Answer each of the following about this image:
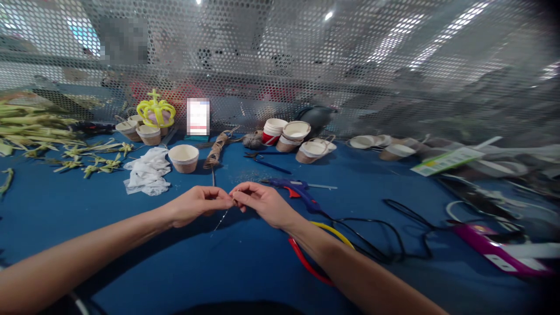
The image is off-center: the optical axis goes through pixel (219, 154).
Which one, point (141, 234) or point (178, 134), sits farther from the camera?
point (178, 134)

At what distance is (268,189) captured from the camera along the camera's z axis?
0.774 ft

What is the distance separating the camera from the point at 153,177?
0.34 m

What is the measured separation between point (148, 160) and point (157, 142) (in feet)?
0.41

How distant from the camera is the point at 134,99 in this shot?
581 millimetres

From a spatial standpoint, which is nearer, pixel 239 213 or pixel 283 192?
pixel 239 213

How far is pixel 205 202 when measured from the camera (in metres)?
0.21

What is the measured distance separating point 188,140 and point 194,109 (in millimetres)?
139

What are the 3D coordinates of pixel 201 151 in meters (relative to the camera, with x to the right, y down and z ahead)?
(-0.059, -0.015, 0.461)

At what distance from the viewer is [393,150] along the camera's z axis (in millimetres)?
499

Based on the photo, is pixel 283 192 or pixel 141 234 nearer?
pixel 141 234

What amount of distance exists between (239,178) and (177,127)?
1.262 ft

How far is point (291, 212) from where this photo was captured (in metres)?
0.21

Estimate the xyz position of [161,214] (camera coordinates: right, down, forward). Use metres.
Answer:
(-0.082, 0.111, 0.196)

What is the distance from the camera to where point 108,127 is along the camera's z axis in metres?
0.51

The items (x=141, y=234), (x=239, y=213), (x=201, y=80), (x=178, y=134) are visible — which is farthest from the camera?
(x=178, y=134)

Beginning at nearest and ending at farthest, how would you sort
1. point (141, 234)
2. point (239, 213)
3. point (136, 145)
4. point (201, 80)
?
point (141, 234) < point (239, 213) < point (201, 80) < point (136, 145)

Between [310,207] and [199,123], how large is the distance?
52.1 cm

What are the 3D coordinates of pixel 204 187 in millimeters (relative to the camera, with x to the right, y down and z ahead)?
(-26, 75, 241)

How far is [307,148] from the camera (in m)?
0.45

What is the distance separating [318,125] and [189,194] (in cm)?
48.8

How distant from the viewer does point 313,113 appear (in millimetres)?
439

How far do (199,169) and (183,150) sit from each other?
8.4 centimetres
